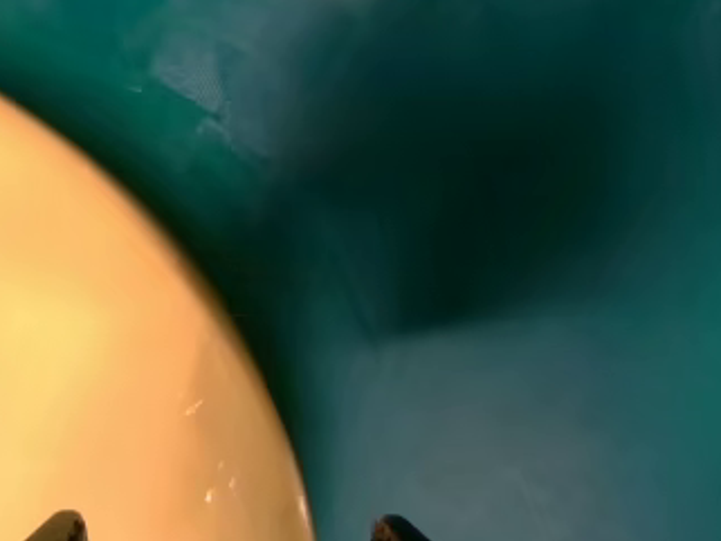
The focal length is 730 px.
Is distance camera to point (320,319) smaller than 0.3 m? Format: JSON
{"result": true}
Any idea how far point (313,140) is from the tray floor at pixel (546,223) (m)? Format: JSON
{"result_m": 0.039}
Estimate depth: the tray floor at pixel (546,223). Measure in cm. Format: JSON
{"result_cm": 12.0}
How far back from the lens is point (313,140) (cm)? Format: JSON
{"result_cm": 11.8}
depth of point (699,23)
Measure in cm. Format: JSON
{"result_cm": 11.0}
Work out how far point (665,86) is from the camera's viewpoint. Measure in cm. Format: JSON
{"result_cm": 11.3}
